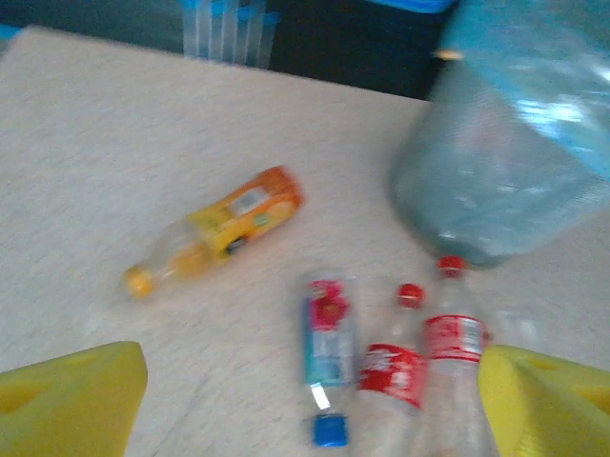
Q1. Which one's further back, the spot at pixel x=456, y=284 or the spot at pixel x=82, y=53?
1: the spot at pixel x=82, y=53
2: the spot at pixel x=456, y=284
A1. 1: the spot at pixel x=82, y=53

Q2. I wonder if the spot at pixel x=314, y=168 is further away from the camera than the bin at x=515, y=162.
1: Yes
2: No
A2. 1: Yes

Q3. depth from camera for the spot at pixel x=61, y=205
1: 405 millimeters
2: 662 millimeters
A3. 1: 405 millimeters

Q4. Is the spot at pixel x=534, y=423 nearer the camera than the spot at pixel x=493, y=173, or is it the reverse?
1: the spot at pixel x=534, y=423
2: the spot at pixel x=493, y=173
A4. 1: the spot at pixel x=534, y=423

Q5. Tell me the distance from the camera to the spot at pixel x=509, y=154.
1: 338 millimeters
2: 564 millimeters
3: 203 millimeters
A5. 1: 338 millimeters

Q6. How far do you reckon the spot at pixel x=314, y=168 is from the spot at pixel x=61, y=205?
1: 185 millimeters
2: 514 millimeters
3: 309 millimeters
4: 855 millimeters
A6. 3: 309 millimeters

